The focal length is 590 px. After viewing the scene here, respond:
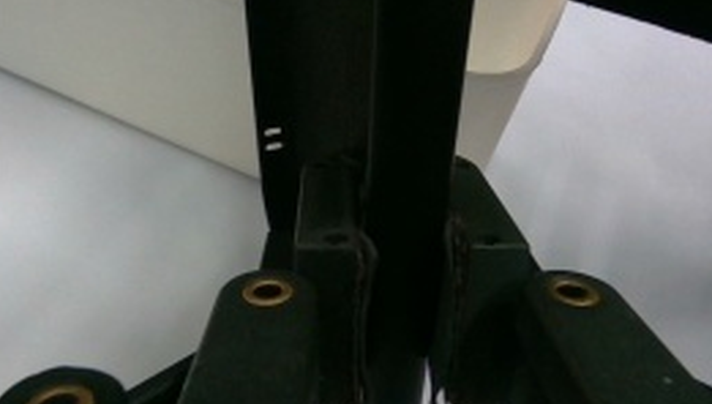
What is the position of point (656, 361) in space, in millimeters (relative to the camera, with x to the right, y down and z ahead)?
(31, 16, 63)

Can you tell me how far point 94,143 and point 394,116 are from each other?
9.28 inches

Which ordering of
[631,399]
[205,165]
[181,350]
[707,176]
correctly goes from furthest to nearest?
[707,176]
[205,165]
[181,350]
[631,399]

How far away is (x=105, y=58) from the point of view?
243 millimetres

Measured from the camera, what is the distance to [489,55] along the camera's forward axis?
0.262m

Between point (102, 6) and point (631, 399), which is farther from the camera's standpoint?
point (102, 6)

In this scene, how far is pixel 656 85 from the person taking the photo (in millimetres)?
351

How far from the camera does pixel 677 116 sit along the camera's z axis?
334mm

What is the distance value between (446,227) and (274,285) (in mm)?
24

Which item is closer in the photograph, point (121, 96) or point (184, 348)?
point (184, 348)

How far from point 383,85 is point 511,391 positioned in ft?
0.139

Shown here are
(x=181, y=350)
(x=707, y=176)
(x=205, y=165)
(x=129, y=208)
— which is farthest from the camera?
(x=707, y=176)

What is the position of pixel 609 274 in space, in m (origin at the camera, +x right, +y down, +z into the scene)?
(0.107, 0.030, 0.256)

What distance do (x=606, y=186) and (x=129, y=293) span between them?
221 mm

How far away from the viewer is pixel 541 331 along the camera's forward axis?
6.9 centimetres

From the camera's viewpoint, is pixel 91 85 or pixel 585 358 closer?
pixel 585 358

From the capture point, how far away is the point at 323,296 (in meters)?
0.075

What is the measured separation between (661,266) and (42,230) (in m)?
0.261

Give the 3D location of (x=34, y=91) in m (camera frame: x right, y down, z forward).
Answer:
(-0.161, -0.055, 0.286)

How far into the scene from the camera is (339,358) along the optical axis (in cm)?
7.6

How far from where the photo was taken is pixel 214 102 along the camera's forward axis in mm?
233

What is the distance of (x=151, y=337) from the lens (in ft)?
0.693

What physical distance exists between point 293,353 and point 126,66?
0.694 ft
